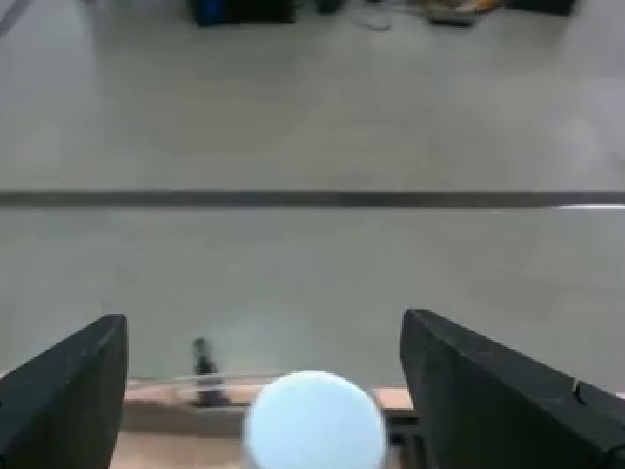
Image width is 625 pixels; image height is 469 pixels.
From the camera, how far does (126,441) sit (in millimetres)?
409

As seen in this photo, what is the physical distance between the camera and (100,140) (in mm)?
2028

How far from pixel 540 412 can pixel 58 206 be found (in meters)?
1.916

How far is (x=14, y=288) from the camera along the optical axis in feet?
5.056

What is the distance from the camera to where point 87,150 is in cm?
198.5

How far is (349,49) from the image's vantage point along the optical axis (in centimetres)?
251.7

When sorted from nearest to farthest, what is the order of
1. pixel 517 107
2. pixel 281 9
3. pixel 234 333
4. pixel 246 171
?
pixel 234 333, pixel 246 171, pixel 517 107, pixel 281 9

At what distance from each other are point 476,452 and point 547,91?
2471mm

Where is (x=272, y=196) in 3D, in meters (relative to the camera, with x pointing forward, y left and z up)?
(1.867, 0.138, 0.125)

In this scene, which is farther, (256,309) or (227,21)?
(227,21)

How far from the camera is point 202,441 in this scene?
1.354 feet

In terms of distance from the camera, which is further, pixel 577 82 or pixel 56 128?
pixel 577 82

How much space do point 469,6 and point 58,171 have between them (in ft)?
6.551

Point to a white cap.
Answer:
[314,436]

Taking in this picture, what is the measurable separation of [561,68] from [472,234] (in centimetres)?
105.6

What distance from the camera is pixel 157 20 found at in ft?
8.742

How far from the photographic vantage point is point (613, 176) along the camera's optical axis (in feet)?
6.553

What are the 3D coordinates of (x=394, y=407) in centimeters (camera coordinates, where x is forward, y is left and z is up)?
(43.0, -5.9, -12.8)
